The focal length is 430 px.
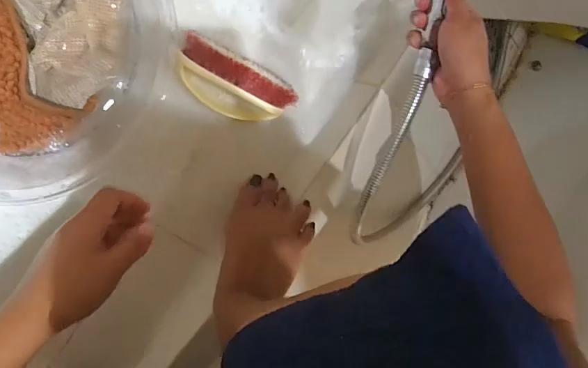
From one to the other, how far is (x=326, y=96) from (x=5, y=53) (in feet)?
1.224

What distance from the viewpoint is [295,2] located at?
50.0 centimetres

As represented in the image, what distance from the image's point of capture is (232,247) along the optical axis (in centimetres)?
47.2

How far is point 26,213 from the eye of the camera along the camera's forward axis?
431 millimetres

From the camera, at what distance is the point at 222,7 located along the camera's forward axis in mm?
469

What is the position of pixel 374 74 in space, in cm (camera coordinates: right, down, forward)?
(11.5, -14.8, 56.5)

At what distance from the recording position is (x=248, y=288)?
46.6 cm

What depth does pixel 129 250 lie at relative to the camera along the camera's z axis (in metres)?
0.276

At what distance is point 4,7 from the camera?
308 mm

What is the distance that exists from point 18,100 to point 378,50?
0.441 m

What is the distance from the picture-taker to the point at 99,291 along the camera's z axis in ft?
0.834

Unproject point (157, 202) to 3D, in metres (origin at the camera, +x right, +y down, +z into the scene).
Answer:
(-0.159, 0.021, 0.481)

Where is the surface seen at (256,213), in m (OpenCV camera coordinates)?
(-0.042, 0.033, 0.480)

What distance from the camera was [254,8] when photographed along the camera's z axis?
48.2 centimetres
